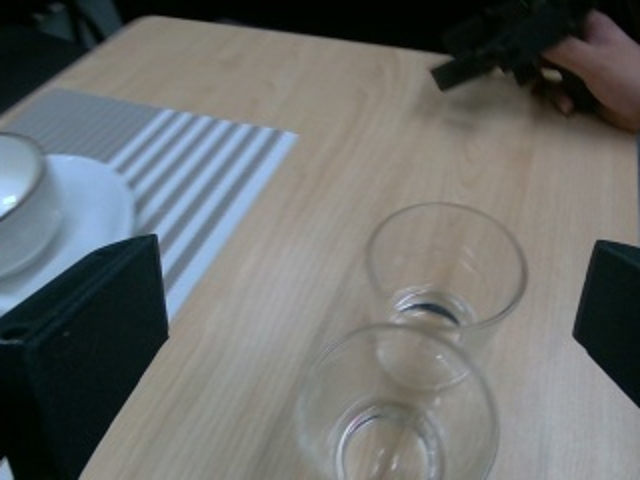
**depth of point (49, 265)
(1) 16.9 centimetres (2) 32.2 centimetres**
(2)

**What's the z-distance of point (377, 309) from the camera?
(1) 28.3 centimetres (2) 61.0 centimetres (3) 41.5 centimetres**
(1)

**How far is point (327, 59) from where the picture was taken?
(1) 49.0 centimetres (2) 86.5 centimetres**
(1)

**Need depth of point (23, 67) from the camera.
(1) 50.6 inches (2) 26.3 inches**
(2)

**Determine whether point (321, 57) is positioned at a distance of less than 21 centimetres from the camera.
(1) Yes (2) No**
(2)

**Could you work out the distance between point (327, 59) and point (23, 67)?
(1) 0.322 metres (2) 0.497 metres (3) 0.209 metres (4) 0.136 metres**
(2)

